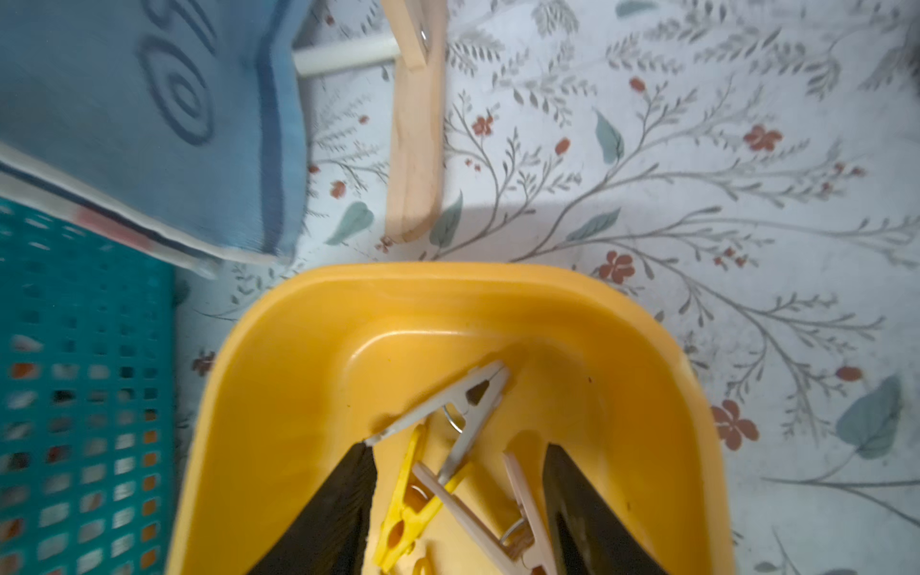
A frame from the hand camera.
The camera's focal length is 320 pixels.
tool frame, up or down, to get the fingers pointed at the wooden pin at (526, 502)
down
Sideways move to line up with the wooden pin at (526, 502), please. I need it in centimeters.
right 2.8
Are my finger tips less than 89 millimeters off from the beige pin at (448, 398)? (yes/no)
Yes.
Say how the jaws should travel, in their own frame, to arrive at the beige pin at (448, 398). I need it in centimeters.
left 0.4, down 2.3, forward 4.8
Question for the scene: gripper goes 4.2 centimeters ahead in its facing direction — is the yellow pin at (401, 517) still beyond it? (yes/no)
No.
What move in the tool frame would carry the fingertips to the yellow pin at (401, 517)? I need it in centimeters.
left 2.5, down 6.3, forward 2.1
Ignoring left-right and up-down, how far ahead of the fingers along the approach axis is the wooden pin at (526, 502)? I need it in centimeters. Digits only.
1.8
